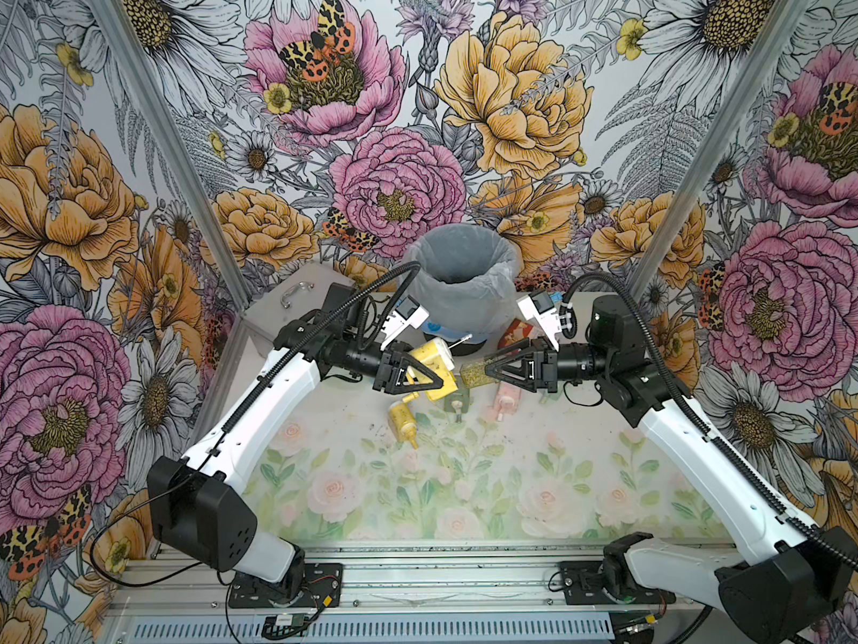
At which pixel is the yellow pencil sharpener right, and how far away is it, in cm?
(403, 423), 88.3 cm
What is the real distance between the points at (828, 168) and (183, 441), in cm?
138.3
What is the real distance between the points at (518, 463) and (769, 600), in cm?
52.9
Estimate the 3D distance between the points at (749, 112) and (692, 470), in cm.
79.1
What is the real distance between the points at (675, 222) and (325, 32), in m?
0.927
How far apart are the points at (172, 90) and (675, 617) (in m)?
1.423
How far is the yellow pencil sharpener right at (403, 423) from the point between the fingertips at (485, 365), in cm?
31.3
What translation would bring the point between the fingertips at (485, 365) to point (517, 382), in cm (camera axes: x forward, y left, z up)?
-3.9, -4.2, -2.2
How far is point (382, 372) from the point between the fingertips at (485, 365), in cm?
16.3
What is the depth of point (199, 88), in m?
0.838
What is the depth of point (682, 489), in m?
0.866
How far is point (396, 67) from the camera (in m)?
0.815
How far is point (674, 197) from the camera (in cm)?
102.5
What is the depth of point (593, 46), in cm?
79.1
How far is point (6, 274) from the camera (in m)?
0.556
